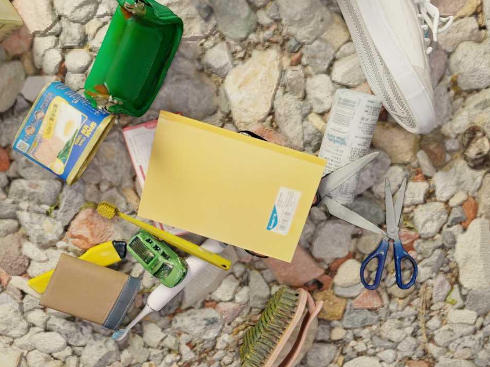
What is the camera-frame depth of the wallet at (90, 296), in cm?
64.8
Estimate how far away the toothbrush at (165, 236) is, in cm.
61.8
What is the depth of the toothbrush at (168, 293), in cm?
66.7
